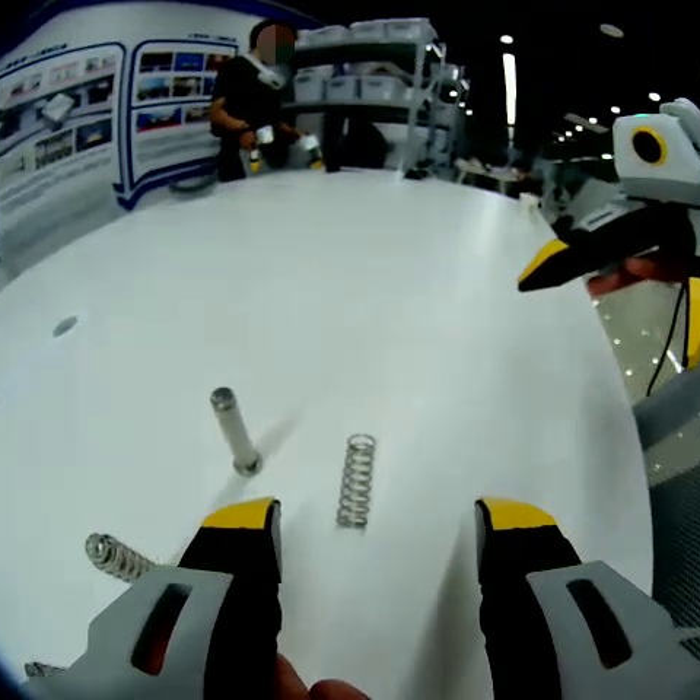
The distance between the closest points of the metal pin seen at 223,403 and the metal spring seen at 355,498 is 4.6 cm.
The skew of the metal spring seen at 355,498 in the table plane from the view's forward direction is 5°.
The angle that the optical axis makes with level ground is 39°.
